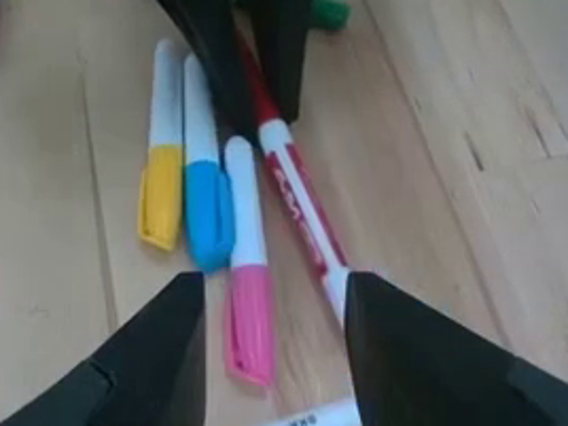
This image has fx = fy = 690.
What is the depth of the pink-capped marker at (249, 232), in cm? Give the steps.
Real size ≈ 8.3 cm
Opposite edges: (248, 142), (251, 382)
Size in the image = √((251 - 248)² + (382 - 142)²) = 240 px
Depth = focal length × real size / size in the image = 690 × 8.3 / 240 = 23.9 cm
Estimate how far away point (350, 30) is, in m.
0.280
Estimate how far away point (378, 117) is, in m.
0.261
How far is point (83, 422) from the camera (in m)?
0.061
